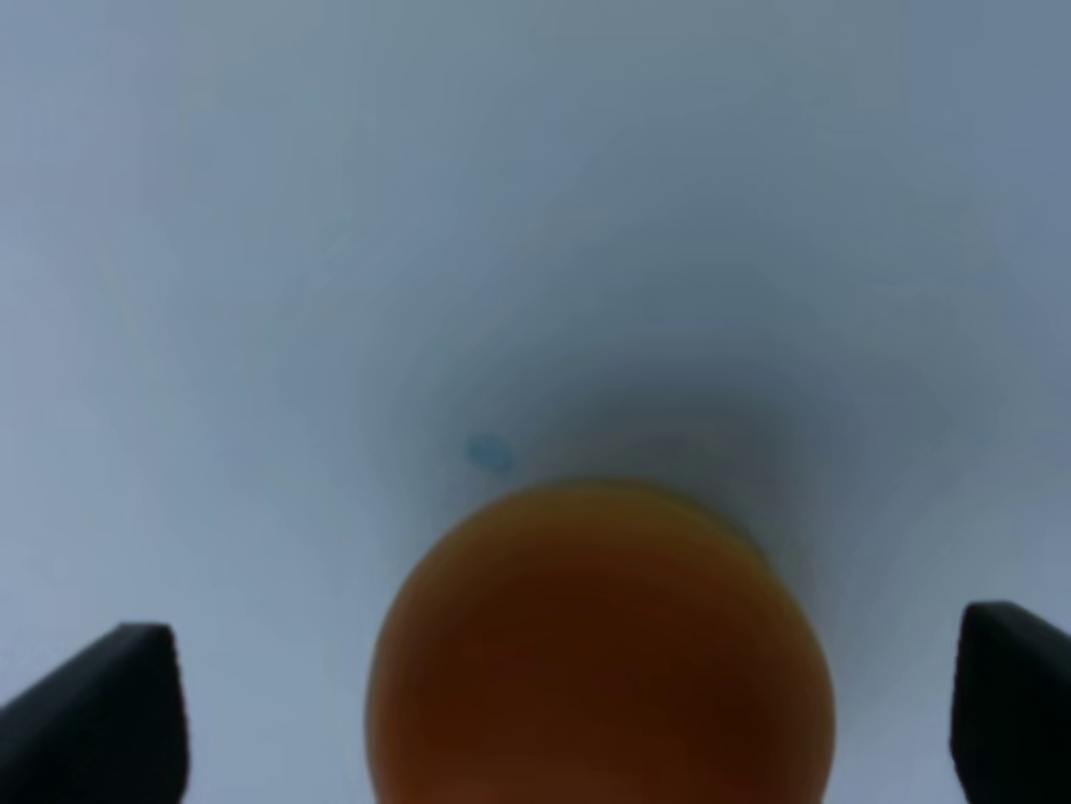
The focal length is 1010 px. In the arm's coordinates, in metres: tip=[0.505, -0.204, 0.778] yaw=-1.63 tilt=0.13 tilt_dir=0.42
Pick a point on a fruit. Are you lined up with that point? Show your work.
Fruit: pixel (599, 655)
Going straight down, the gripper lands at: (574, 617)
Error right in the picture ≈ 0.003 m
Error up in the picture ≈ -0.004 m
Picture right, in the arm's axes = (cos(yaw), sin(yaw)) = (cos(-1.63), sin(-1.63)) = (-0.059, -0.998)
Picture up, in the arm's axes = (-sin(yaw), cos(yaw)) = (0.998, -0.059)
Move = error right * picture right + error up * picture up = 0.003 * (-0.059, -0.998) + (-0.004) * (0.998, -0.059) = (-0.004, -0.003) m
Target = tip + move = (0.505, -0.204) + (-0.004, -0.003) = (0.501, -0.207) m
Distance to move = sqrt((-0.004)^2 + (-0.003)^2) = 0.005 m
Lined up (within 0.02 m)? 0.005 < 0.02, so yes
